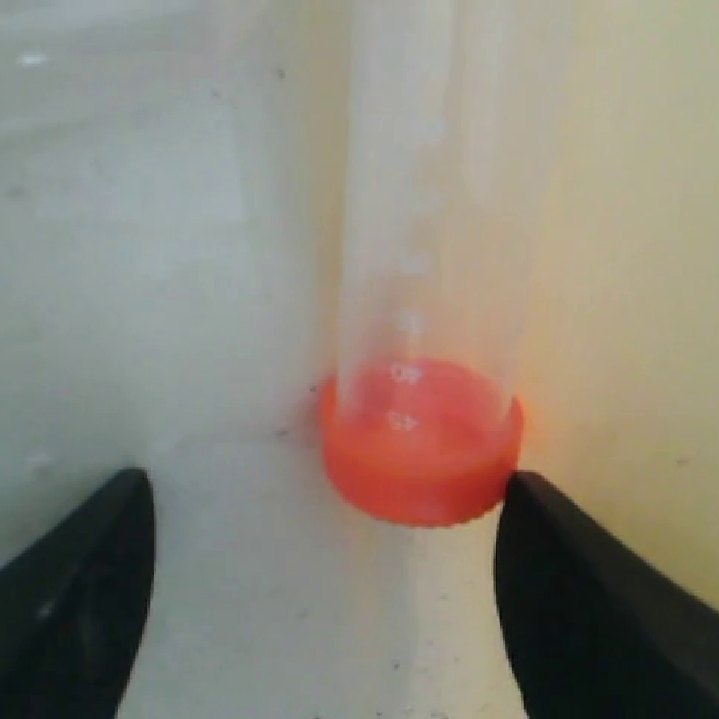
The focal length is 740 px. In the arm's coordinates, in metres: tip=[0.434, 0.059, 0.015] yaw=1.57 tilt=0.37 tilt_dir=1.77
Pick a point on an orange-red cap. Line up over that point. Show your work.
Orange-red cap: pixel (432, 472)
Where the gripper would land: (303, 493)
Gap right in the image ≈ 0.015 m
Gap up in the image ≈ 0.011 m
Image right, in the arm's axes = (cos(yaw), sin(yaw)) = (cos(1.57), sin(1.57)) = (0.001, 1.000)
Image up, in the arm's axes = (-sin(yaw), cos(yaw)) = (-1.000, 0.001)
Move = gap right × image right + gap up × image up = 0.015 × (0.001, 1.000) + 0.011 × (-1.000, 0.001) = (-0.011, 0.015) m
Goal = tip + move = (0.434, 0.059) + (-0.011, 0.015) = (0.423, 0.074) m
Distance to move = √((-0.011)² + 0.015²) = 0.019 m
Lined up before the move (within 0.02 m)? 0.019 < 0.02, so yes
